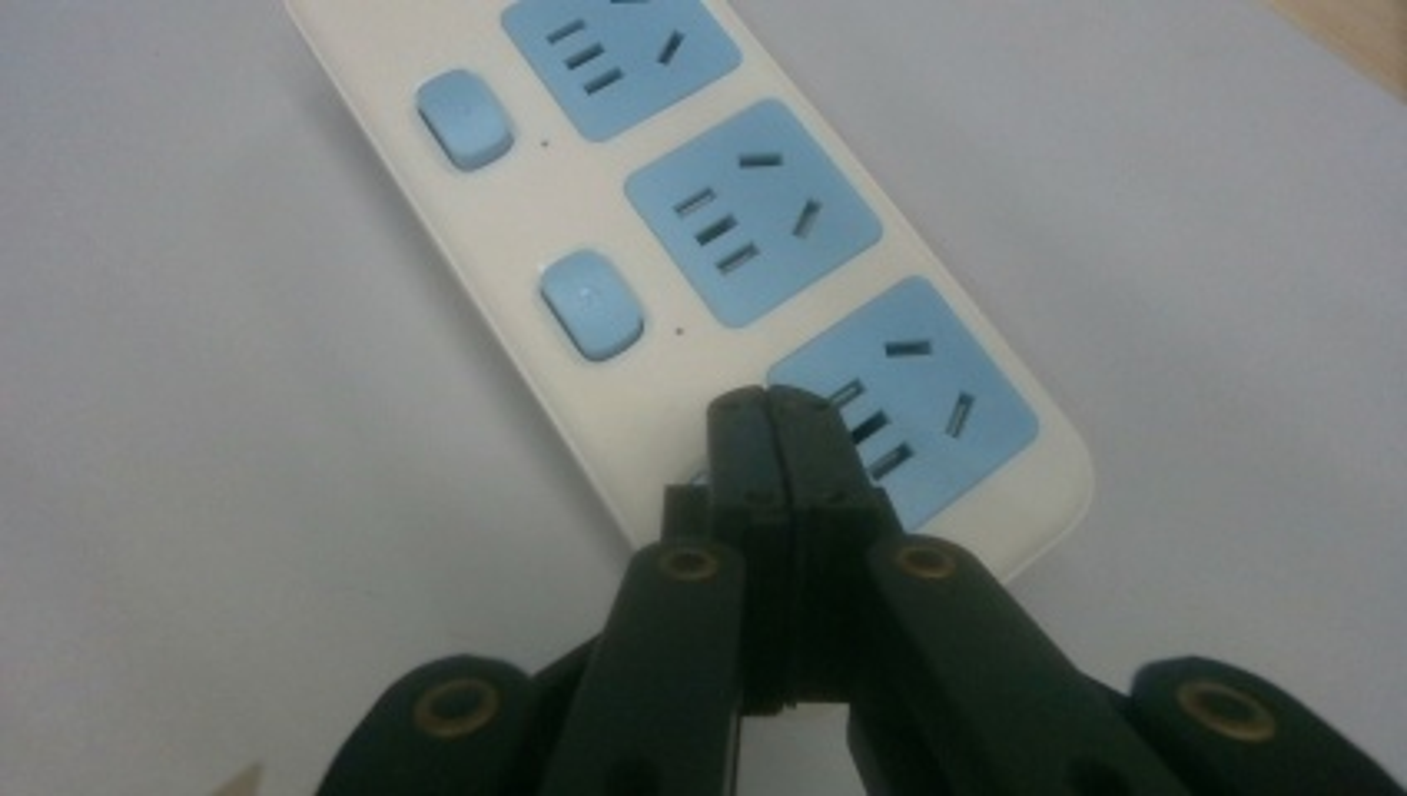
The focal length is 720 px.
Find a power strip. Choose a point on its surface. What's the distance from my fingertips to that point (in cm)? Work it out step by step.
Where the fingertips would meet: pixel (759, 439), depth ≈ 11.2 cm
Power strip: pixel (685, 257), depth ≈ 12.2 cm
Forward = object depth − fingertip depth = 12.2 − 11.2 = 1.0 cm
Right of the fingertips ≈ -1.2 cm
Down from the fingertips ≈ -3.0 cm
Distance = √(forward² + right² + down²) = √(1.0² + (-1.2)² + (-3.0)²) = 3.4 cm
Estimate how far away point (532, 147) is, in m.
0.126
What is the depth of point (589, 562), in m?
0.137
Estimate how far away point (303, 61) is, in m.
0.162
